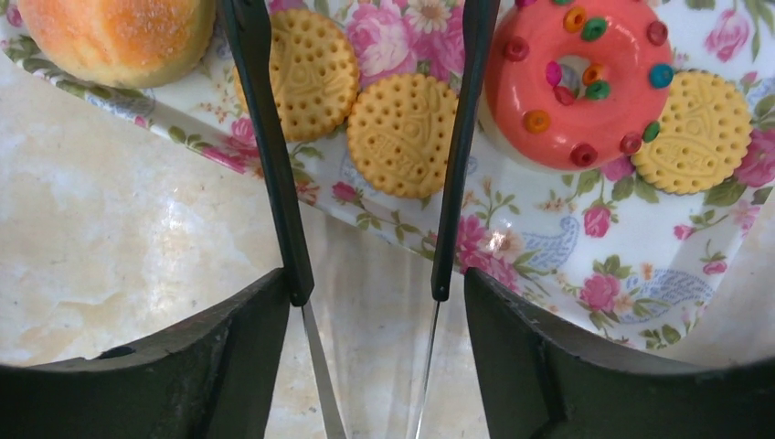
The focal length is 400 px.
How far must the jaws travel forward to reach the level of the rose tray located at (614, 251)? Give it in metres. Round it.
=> approx. 0.02m
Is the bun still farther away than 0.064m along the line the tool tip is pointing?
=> no
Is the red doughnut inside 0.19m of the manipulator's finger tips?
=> yes
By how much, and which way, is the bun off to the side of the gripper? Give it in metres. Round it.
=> left: 0.08m
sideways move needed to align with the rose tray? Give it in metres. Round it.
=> right: 0.10m
